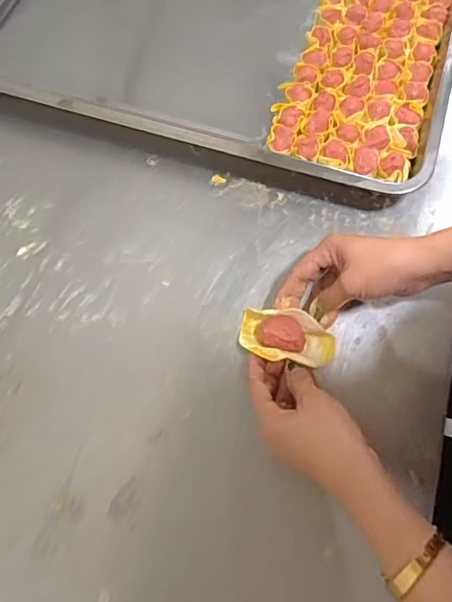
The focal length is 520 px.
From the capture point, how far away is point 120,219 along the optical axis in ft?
1.770

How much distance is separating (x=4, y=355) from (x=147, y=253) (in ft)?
0.508

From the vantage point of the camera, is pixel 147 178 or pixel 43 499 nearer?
pixel 43 499

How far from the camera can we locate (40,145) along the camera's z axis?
578 millimetres

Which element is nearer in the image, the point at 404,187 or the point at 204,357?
the point at 404,187

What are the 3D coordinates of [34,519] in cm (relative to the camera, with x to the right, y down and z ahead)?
(-15.0, 16.2, 49.3)

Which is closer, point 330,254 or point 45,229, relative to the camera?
point 330,254

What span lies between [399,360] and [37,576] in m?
0.335

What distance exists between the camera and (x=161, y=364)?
0.506 meters

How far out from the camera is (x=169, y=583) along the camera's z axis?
47.3 cm

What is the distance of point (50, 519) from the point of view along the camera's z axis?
19.38 inches

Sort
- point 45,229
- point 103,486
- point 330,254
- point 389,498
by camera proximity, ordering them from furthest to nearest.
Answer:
point 45,229
point 103,486
point 330,254
point 389,498

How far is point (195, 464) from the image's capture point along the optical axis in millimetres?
492

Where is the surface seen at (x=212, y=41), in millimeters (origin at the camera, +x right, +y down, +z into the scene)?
(-17, -320, 587)

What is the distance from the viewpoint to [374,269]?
0.409 m

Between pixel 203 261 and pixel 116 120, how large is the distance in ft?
0.552

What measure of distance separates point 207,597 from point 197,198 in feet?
1.094

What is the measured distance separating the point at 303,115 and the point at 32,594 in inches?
18.24

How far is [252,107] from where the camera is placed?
0.556 m

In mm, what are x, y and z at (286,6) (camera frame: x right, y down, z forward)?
(76, -373, 587)

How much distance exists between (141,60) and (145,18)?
65 mm

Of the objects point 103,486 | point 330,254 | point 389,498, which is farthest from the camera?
point 103,486

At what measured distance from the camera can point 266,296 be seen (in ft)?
1.640
